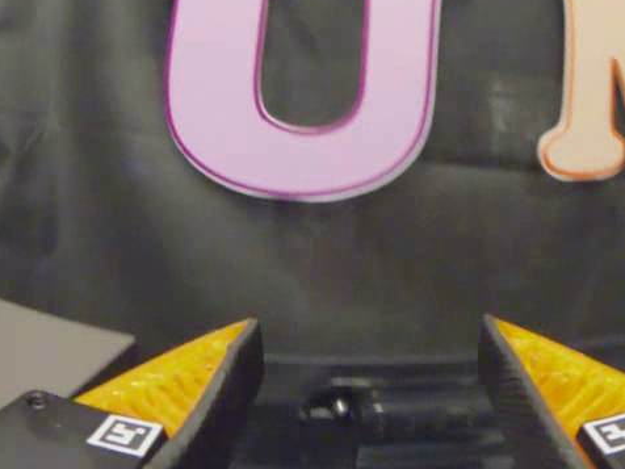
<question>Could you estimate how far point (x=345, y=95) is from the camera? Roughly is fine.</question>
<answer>37 cm</answer>
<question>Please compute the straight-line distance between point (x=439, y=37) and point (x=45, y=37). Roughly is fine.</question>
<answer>45 cm</answer>
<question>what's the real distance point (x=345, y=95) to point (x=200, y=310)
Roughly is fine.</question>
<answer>30 cm</answer>
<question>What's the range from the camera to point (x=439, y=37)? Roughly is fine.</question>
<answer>34 cm</answer>
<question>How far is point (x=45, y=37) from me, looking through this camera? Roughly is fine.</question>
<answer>39 cm</answer>
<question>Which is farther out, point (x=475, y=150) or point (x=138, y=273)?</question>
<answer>point (x=138, y=273)</answer>
